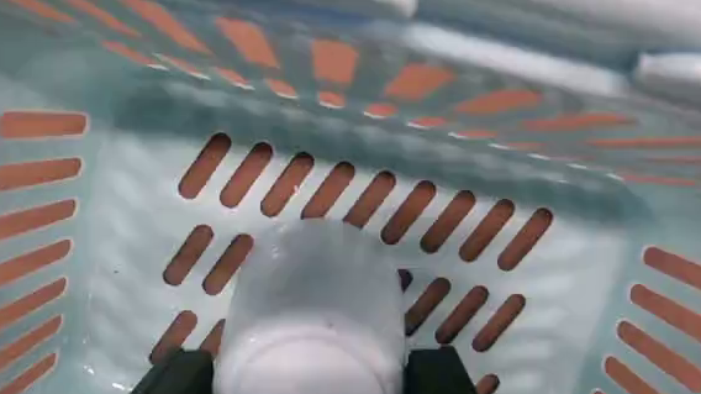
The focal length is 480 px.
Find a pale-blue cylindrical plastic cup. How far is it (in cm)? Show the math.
Position in the image: (305, 360)
Edge pixels: (222, 340), (406, 356)
Size in pixels = sqrt((406 - 222)^2 + (356 - 340)^2) = 185 px
Physical size ≈ 5.0 cm
Depth = focal length * physical size / size in pixels = 480 * 5.0 / 185 = 13.0 cm
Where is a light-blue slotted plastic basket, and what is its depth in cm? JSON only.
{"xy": [57, 219], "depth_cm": 18.5}
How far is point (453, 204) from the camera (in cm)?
21.2
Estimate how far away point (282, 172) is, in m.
0.21
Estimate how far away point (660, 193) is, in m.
0.19
